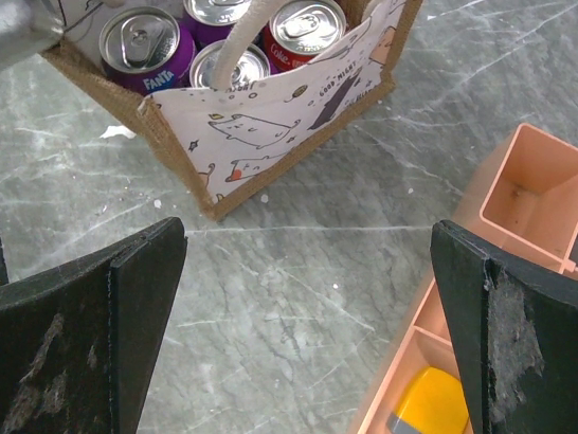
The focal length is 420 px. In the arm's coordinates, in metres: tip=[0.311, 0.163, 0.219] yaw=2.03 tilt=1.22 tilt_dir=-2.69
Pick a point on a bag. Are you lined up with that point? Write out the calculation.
Bag: pixel (227, 140)
Going straight down, the gripper lands at: (315, 280)
Offset right in the picture ≈ -0.059 m
Offset up in the picture ≈ 0.079 m
Picture right, in the arm's axes = (cos(yaw), sin(yaw)) = (cos(2.03), sin(2.03)) = (-0.443, 0.896)
Picture up, in the arm's axes = (-sin(yaw), cos(yaw)) = (-0.896, -0.443)
Move = offset right × picture right + offset up × picture up = -0.059 × (-0.443, 0.896) + 0.079 × (-0.896, -0.443) = (-0.045, -0.088) m
Goal = tip + move = (0.311, 0.163) + (-0.045, -0.088) = (0.266, 0.075) m
Length of the move = √((-0.045)² + (-0.088)²) = 0.099 m
Lined up (within 0.02 m)? 0.099 ≥ 0.02, so no
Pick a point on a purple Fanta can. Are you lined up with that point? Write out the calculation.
Purple Fanta can: pixel (147, 50)
Going straight down, the gripper lands at: (315, 280)
Offset right in the picture ≈ -0.114 m
Offset up in the picture ≈ 0.139 m
Picture right, in the arm's axes = (cos(yaw), sin(yaw)) = (cos(2.03), sin(2.03)) = (-0.443, 0.896)
Picture up, in the arm's axes = (-sin(yaw), cos(yaw)) = (-0.896, -0.443)
Move = offset right × picture right + offset up × picture up = -0.114 × (-0.443, 0.896) + 0.139 × (-0.896, -0.443) = (-0.074, -0.164) m
Goal = tip + move = (0.311, 0.163) + (-0.074, -0.164) = (0.237, -0.001) m
Length of the move = √((-0.074)² + (-0.164)²) = 0.180 m
Lined up (within 0.02 m)? 0.180 ≥ 0.02, so no
